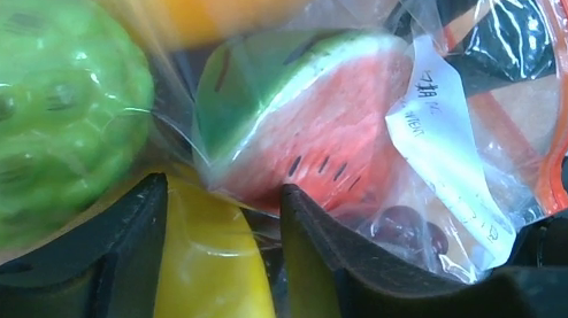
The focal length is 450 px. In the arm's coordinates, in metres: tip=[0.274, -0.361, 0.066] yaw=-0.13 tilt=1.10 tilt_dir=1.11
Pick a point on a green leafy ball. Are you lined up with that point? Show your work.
Green leafy ball: at (4, 94)
Spot straight below the gripper: (222, 189)
Error right in the image ~ -0.068 m
Error up in the image ~ 0.021 m
Image right, in the arm's axes = (cos(yaw), sin(yaw)) = (cos(-0.13), sin(-0.13)) = (0.992, -0.130)
Image up, in the arm's axes = (-sin(yaw), cos(yaw)) = (0.130, 0.992)
Move = error right * image right + error up * image up = -0.068 * (0.992, -0.130) + 0.021 * (0.130, 0.992) = (-0.065, 0.030) m
Goal = tip + move = (0.274, -0.361) + (-0.065, 0.030) = (0.209, -0.331) m
Length of the move = sqrt((-0.065)**2 + 0.030**2) = 0.072 m
Lined up (within 0.02 m)? 0.072 >= 0.02, so no
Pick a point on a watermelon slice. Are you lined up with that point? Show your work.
Watermelon slice: at (292, 106)
Spot straight below the gripper: (222, 189)
Error right in the image ~ 0.005 m
Error up in the image ~ 0.024 m
Image right, in the arm's axes = (cos(yaw), sin(yaw)) = (cos(-0.13), sin(-0.13)) = (0.992, -0.130)
Image up, in the arm's axes = (-sin(yaw), cos(yaw)) = (0.130, 0.992)
Move = error right * image right + error up * image up = 0.005 * (0.992, -0.130) + 0.024 * (0.130, 0.992) = (0.008, 0.023) m
Goal = tip + move = (0.274, -0.361) + (0.008, 0.023) = (0.282, -0.338) m
Length of the move = sqrt(0.008**2 + 0.023**2) = 0.024 m
Lined up (within 0.02 m)? 0.024 >= 0.02, so no
